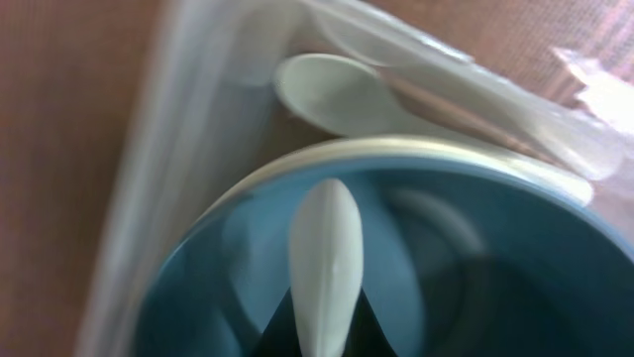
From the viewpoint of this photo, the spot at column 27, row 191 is 202 mm away.
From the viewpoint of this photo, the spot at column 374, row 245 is 156 mm away.
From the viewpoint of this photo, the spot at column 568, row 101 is 152 mm away.
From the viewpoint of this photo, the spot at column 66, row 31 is 167 mm away.
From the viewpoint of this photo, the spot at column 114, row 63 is 170 mm away.
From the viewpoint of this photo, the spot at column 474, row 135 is 161 mm away.
